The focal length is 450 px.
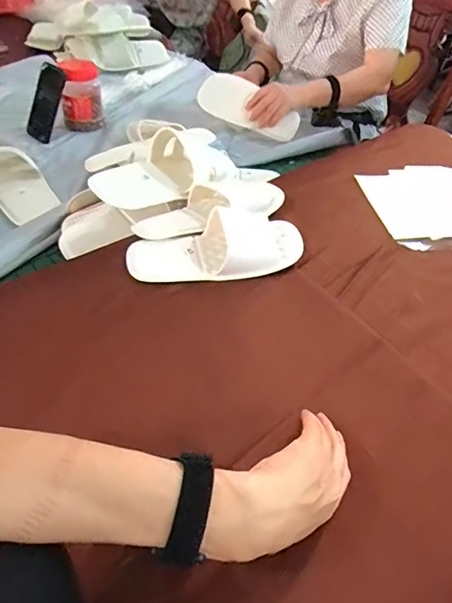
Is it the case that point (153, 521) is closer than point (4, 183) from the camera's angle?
Yes

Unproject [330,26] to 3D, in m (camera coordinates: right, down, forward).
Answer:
(0.273, -0.715, 1.109)

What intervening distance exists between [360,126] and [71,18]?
34.06 inches

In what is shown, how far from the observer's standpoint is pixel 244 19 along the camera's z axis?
1.634 metres

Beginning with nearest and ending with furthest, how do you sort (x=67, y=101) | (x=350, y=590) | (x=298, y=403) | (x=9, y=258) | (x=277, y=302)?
1. (x=350, y=590)
2. (x=298, y=403)
3. (x=277, y=302)
4. (x=9, y=258)
5. (x=67, y=101)

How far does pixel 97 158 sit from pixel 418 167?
23.73 inches

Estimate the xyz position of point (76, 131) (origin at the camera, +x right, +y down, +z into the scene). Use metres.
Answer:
(-0.334, -0.382, 0.986)

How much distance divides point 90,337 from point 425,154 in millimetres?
702

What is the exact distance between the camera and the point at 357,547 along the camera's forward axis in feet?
1.217

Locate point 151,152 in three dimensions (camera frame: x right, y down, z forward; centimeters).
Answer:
(-11.9, -23.9, 70.4)

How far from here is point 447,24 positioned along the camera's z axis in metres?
1.340

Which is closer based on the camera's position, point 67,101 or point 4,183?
point 4,183

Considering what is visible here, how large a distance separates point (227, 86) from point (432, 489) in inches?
35.04

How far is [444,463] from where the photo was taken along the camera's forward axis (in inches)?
16.57

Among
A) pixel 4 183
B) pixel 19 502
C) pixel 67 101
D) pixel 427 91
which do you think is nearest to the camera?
pixel 19 502

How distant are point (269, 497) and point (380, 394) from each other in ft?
0.711

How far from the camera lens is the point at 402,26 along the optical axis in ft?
3.369

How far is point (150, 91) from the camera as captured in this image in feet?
3.769

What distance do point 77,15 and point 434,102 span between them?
1.146 metres

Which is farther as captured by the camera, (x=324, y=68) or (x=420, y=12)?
(x=420, y=12)

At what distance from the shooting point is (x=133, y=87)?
1123 millimetres

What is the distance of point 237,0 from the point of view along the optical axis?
179.3 centimetres

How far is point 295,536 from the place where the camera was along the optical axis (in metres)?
0.323
